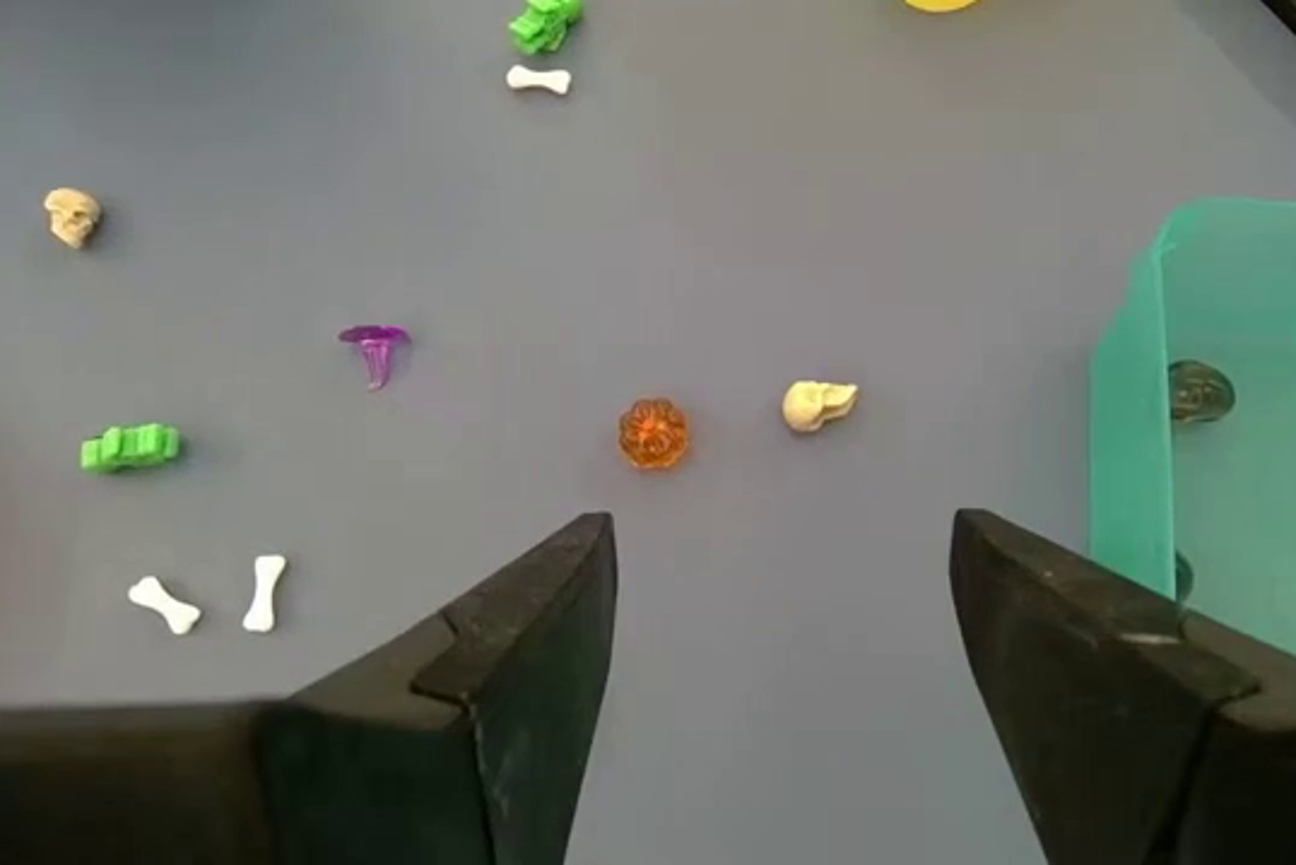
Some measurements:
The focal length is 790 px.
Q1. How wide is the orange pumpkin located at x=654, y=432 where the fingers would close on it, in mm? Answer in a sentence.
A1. The physical width of the orange pumpkin located at x=654, y=432 comes out to 22 mm.

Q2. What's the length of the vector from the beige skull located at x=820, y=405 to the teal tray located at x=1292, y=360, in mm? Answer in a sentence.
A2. The actual distance between the beige skull located at x=820, y=405 and the teal tray located at x=1292, y=360 is close to 155 mm.

